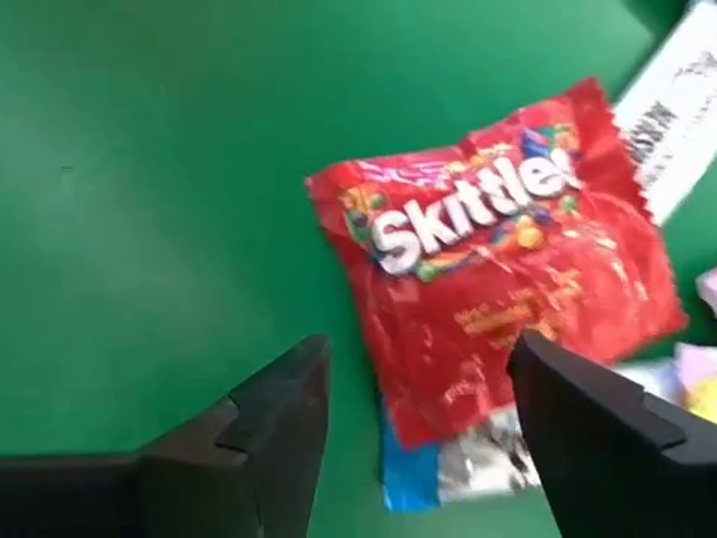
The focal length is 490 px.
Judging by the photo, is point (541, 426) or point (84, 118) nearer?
point (541, 426)

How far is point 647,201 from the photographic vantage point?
0.125m

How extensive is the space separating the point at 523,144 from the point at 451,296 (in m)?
0.046

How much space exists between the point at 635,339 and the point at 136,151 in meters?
0.141

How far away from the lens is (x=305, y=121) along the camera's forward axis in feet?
0.427

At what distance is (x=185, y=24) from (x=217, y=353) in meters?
0.088

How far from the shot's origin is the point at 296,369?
81 mm

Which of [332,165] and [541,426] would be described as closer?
[541,426]

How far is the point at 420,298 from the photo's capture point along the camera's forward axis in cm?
11.7

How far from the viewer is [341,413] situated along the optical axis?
0.126 meters

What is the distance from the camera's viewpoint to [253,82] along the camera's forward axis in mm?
130

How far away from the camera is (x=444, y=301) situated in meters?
0.117

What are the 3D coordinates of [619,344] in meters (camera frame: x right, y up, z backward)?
(0.070, -0.020, -0.125)

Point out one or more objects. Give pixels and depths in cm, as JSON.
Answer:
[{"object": "white-and-blue packet", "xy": [692, 82], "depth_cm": 13.4}]

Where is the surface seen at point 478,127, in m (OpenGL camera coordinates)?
(0.034, 0.039, -0.134)

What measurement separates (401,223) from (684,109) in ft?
0.298

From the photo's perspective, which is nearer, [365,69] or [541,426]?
[541,426]

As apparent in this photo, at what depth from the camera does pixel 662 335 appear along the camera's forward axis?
0.131 m
